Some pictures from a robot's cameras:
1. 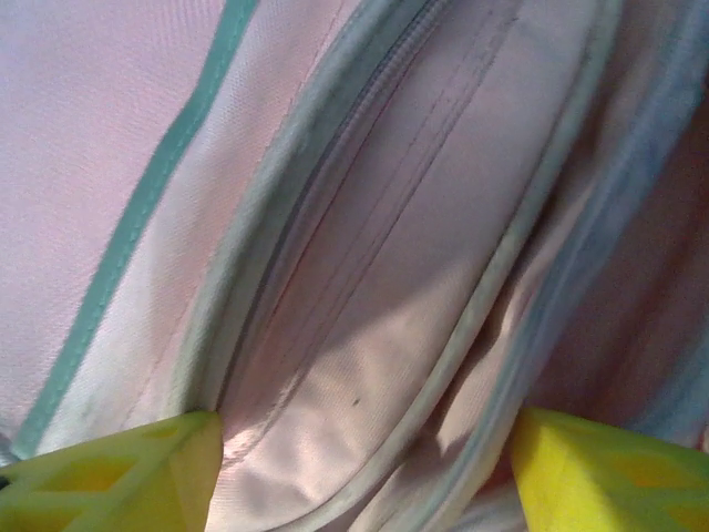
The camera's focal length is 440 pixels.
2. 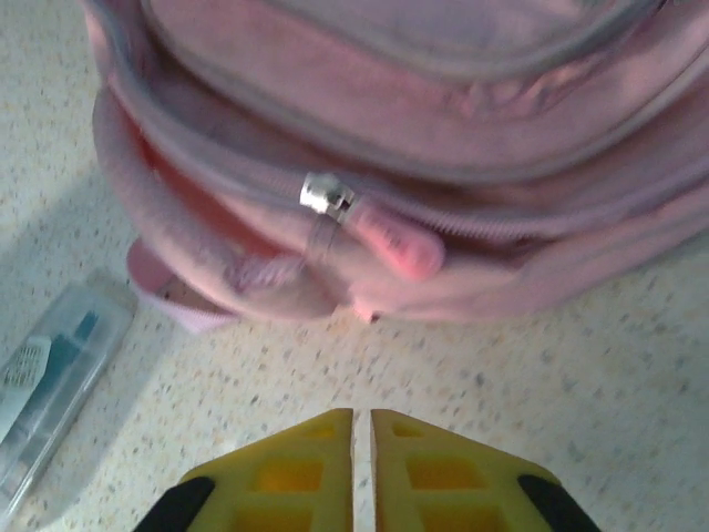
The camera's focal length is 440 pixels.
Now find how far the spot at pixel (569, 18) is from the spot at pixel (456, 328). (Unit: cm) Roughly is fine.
11
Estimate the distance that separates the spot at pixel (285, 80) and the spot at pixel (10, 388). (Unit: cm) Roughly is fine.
20
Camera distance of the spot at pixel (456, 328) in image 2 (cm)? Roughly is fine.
18
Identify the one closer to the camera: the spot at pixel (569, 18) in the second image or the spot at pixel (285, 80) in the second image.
spot at pixel (569, 18) in the second image
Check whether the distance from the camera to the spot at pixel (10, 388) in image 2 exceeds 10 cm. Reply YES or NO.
YES
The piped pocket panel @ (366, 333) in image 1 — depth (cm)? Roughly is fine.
10
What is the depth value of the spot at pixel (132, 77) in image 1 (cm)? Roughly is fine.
11
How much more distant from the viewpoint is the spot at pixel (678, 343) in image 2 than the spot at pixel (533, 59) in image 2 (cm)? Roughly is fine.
3
